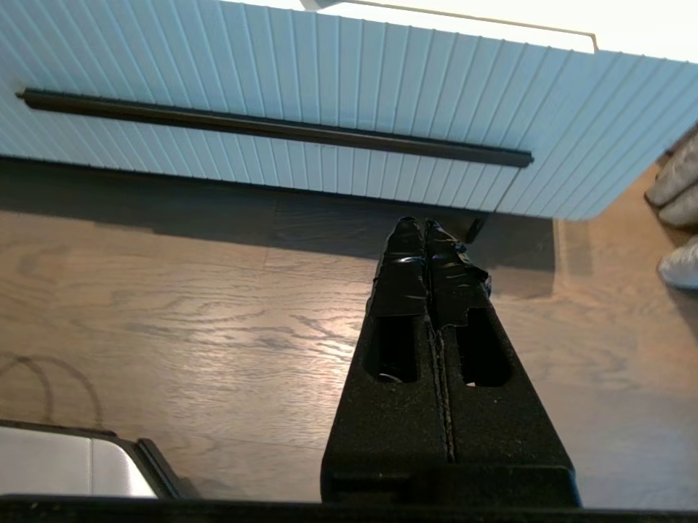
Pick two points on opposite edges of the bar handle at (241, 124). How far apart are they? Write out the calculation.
Real size ≈ 60.0 cm
Opposite edges: (18, 97), (533, 161)
Size in the image = √((533 - 18)² + (161 - 97)²) = 519 px
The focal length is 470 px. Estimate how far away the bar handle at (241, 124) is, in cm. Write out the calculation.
Distance from the camera = focal length × real size / size in the image = 470 × 60.0 / 519 = 54.3 cm
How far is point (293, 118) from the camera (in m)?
0.54
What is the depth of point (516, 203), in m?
0.66
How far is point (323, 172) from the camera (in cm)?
64.4
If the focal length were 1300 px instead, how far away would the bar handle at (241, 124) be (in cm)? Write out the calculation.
Distance from the camera = focal length × real size / size in the image = 1300 × 60.0 / 519 = 150.3 cm
